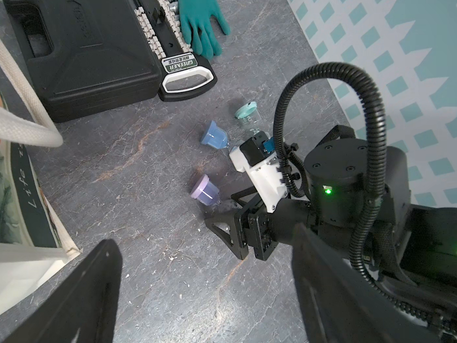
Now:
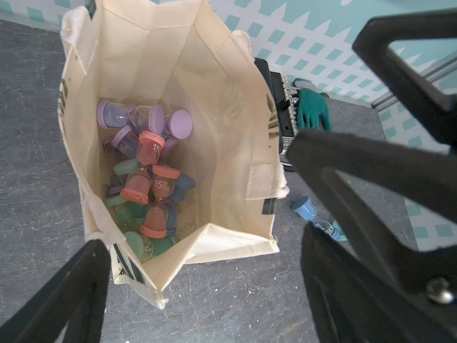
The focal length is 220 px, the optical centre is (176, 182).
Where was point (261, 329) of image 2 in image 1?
[195, 293]
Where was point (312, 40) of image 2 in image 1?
out of view
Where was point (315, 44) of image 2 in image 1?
out of view
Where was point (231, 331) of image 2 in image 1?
[159, 312]
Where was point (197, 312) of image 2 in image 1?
hidden
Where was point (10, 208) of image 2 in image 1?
out of view
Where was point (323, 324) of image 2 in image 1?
on the gripper
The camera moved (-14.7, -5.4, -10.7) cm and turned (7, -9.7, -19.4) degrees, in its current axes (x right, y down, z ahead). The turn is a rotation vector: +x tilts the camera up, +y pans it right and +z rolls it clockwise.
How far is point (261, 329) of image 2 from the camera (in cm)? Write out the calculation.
In image 1: (195, 293)
Lens distortion: small, but non-square pixels can throw off triangulation
Depth ≈ 43.7 cm
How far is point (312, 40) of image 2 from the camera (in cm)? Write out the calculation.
In image 1: out of view, so can't triangulate
Depth ≈ 50.9 cm
